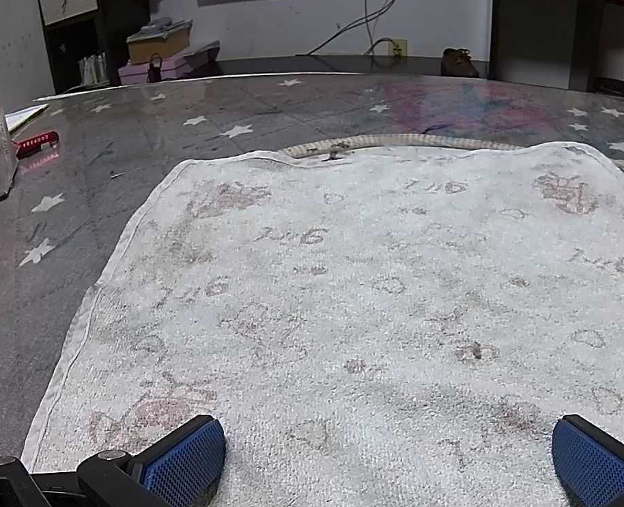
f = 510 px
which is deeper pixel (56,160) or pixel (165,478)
That's pixel (56,160).
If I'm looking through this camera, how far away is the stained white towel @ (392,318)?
The camera is 19.6 centimeters from the stained white towel @ (392,318).
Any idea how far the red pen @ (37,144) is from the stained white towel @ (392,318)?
About 39.5 centimeters apart.
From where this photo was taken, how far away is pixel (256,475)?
Pixel (256,475) sits about 14.2 centimeters away.
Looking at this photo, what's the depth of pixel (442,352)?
Estimated at 17.7 centimeters.
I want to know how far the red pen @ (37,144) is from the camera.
Its depth is about 42.6 centimeters.
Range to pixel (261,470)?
Depth: 14.3 centimeters.
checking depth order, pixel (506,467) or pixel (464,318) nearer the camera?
Pixel (506,467) is nearer the lens.
